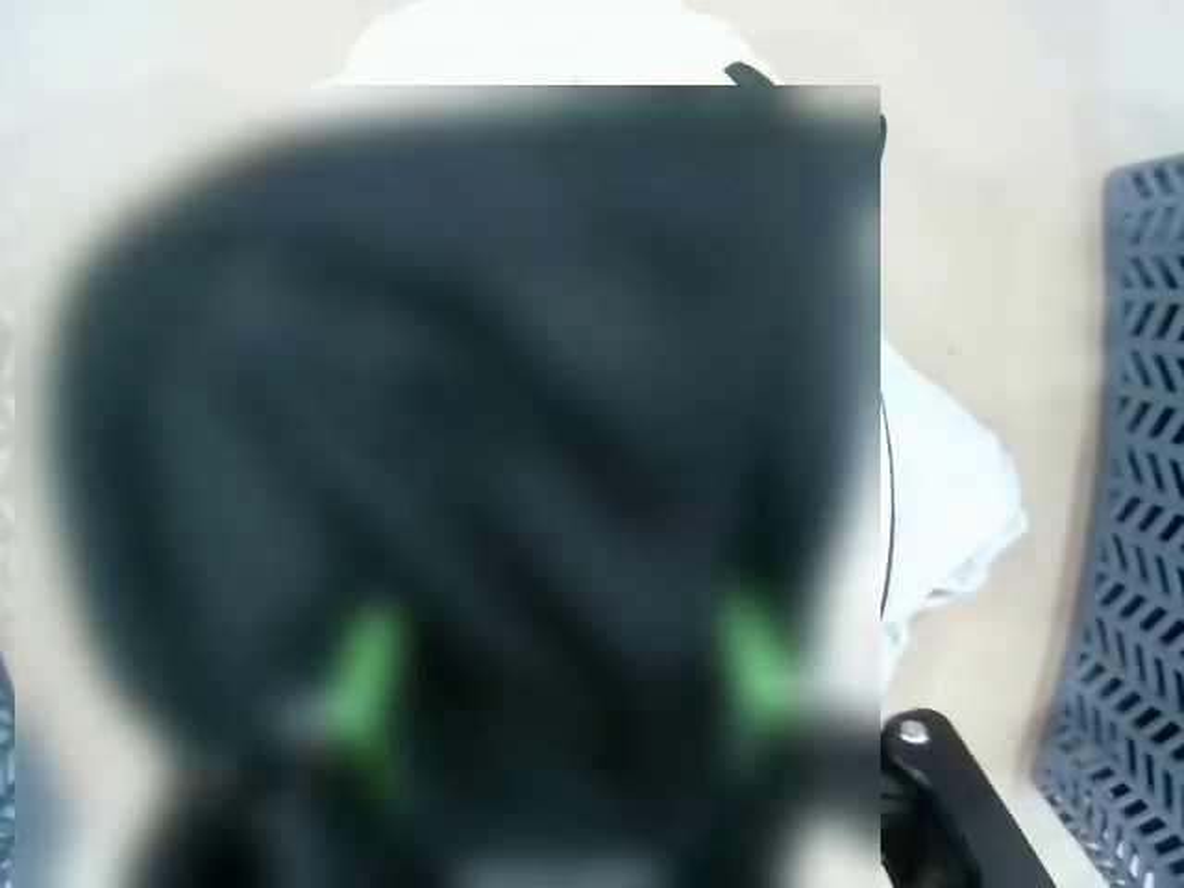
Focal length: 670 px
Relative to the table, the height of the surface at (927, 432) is 0.043 metres.
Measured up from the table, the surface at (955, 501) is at 0.045 metres.
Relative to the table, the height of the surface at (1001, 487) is 0.043 metres.
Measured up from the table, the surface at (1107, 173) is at 0.000 metres.
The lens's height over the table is 0.190 metres.
